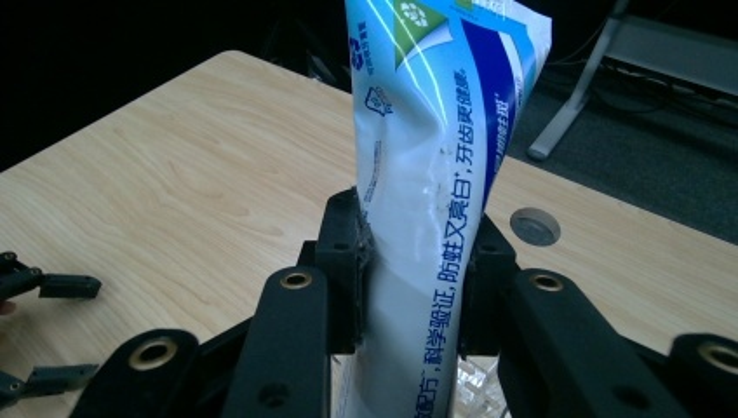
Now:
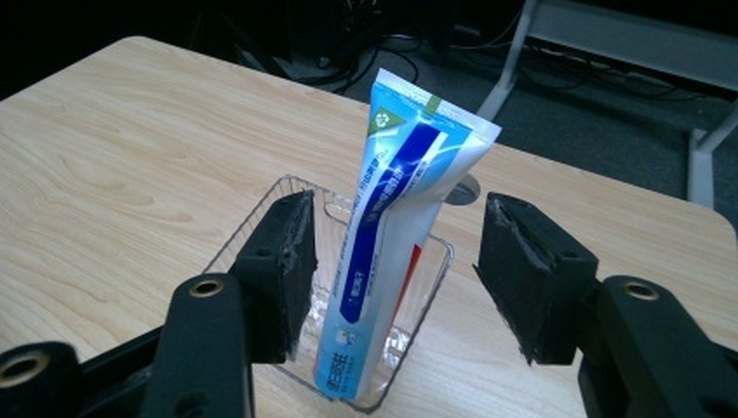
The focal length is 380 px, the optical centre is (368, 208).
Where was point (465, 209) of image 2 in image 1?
[545, 251]
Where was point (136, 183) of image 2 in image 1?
[234, 194]
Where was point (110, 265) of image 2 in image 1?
[212, 270]
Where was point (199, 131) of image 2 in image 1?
[289, 148]
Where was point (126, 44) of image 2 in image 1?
[224, 58]
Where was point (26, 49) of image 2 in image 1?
[131, 51]
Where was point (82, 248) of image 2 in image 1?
[188, 251]
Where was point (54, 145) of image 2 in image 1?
[165, 151]
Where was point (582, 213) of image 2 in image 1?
[669, 267]
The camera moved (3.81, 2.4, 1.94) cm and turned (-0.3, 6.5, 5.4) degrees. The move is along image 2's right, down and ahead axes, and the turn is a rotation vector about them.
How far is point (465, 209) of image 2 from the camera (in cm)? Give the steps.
In image 1: (545, 251)
Lens distortion: small
With the camera's turn undone = (545, 251) rotated by (0.3, -6.5, -5.4) degrees = (498, 233)
Parallax in x = 498 - 465 = 33 px
Pixels from centre = 498 - 368 = 130 px
Depth = (focal length * move right - pixels from centre * move ahead) / parallax = (380 * 3.81 - 130 * 1.94) / 33 = (1447.8 - 252.2) / 33 = 1195.6 / 33 = 36.2 cm
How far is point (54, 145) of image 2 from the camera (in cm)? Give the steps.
In image 1: (165, 151)
Lens distortion: small
With the camera's turn undone = (165, 151) rotated by (0.3, -6.5, -5.4) degrees = (101, 168)
Parallax in x = 101 - 54 = 47 px
Pixels from centre = 101 - 368 = -267 px
Depth = (focal length * move right - pixels from centre * move ahead) / parallax = (380 * 3.81 - (-267) * 1.94) / 47 = (1447.8 - (-517.98)) / 47 = 1965.78 / 47 = 41.8 cm
